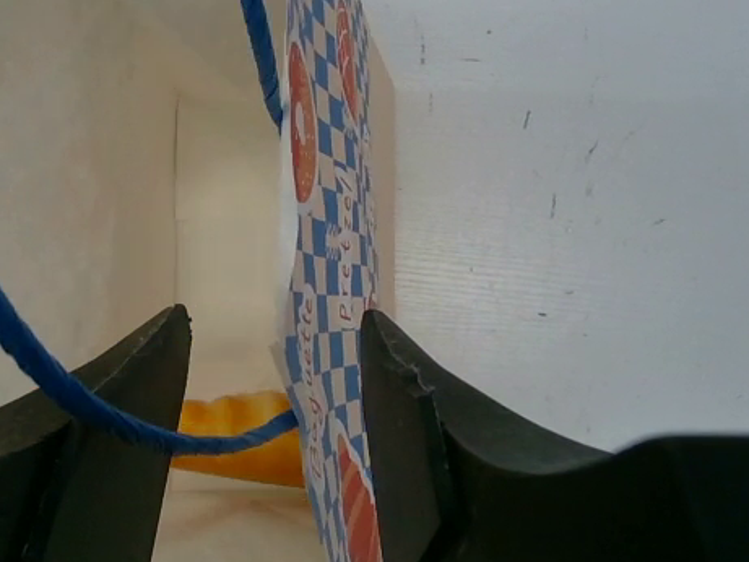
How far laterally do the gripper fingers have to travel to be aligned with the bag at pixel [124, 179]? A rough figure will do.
left 3 in
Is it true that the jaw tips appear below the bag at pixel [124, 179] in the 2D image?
yes
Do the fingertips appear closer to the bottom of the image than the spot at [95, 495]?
no
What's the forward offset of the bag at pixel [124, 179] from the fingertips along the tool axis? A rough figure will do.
6 in
